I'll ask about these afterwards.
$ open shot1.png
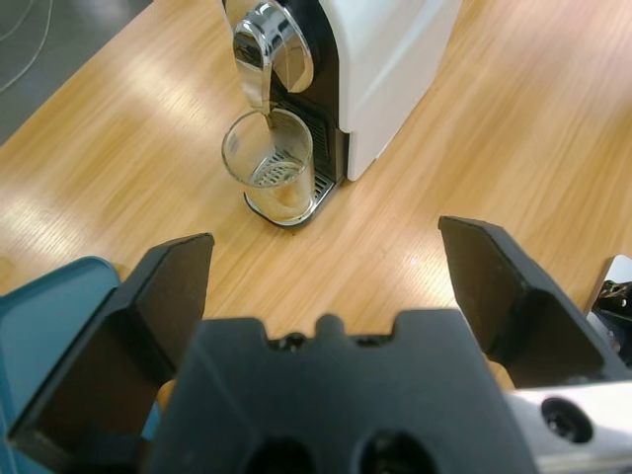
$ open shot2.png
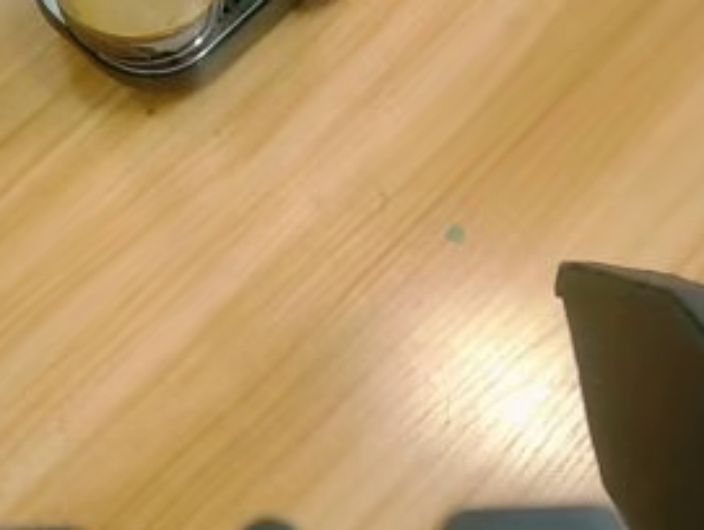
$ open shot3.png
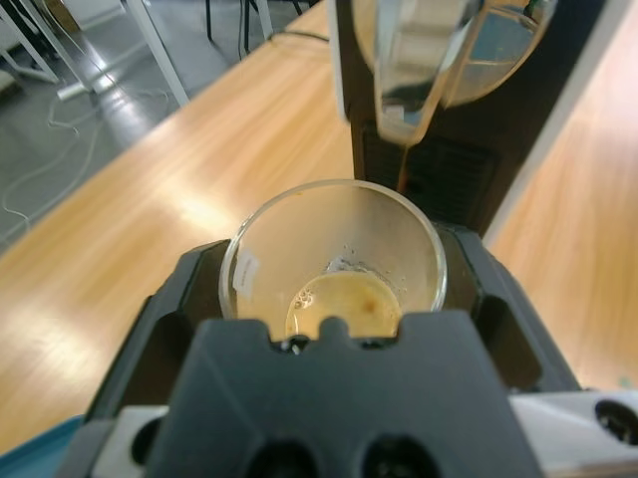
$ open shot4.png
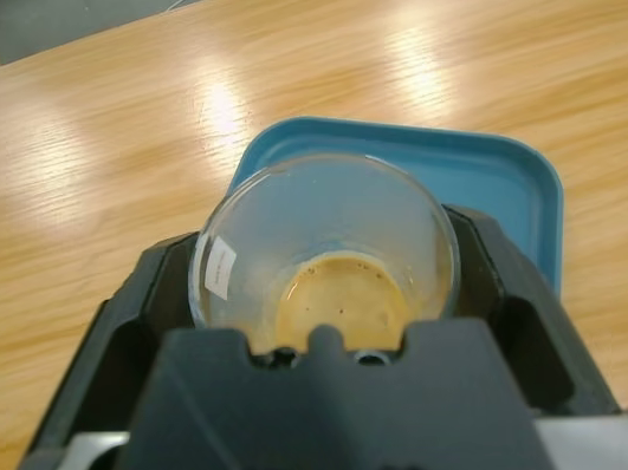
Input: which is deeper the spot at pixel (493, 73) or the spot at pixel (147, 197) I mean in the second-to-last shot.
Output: The spot at pixel (147, 197)
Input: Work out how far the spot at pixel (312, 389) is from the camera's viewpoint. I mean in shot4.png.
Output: 0.050 meters
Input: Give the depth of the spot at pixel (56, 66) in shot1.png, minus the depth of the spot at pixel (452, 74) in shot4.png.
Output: 1.161 meters
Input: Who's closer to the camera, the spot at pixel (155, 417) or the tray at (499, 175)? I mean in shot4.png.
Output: The spot at pixel (155, 417)
